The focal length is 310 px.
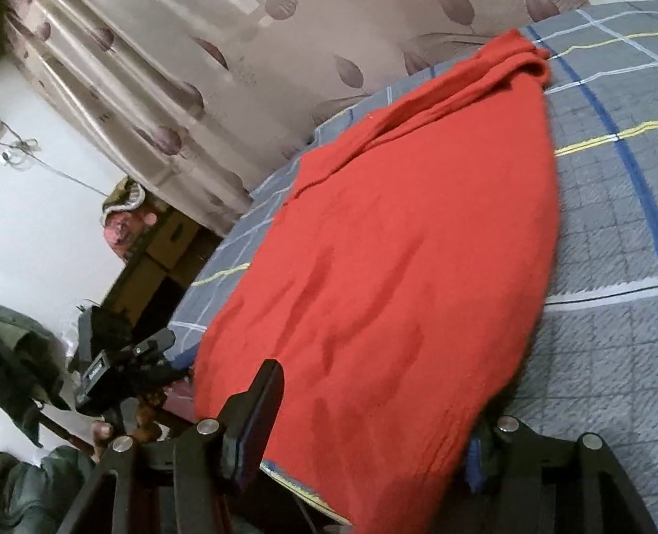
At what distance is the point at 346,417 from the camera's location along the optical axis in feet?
0.403

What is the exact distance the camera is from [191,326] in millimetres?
470

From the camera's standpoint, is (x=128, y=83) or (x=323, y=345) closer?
(x=323, y=345)

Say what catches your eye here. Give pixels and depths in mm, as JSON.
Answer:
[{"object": "curtain", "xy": [206, 46], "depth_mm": 573}]

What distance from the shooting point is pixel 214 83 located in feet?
2.212

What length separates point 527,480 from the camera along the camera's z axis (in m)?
0.046

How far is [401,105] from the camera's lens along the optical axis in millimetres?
336

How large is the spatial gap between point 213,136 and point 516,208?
3.033ft

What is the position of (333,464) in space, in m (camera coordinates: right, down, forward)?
(0.000, 0.085, 0.114)

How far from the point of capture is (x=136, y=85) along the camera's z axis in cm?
75.5

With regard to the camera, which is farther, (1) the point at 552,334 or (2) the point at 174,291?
(2) the point at 174,291

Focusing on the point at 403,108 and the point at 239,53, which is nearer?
the point at 403,108

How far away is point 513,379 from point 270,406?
88 millimetres

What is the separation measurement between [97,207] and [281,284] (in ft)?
5.538

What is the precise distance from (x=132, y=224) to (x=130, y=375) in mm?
1140

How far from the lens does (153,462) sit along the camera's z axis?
0.063 m

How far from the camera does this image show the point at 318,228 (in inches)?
12.03

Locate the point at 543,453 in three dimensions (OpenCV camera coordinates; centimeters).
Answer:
(5.5, 4.9, 5.5)
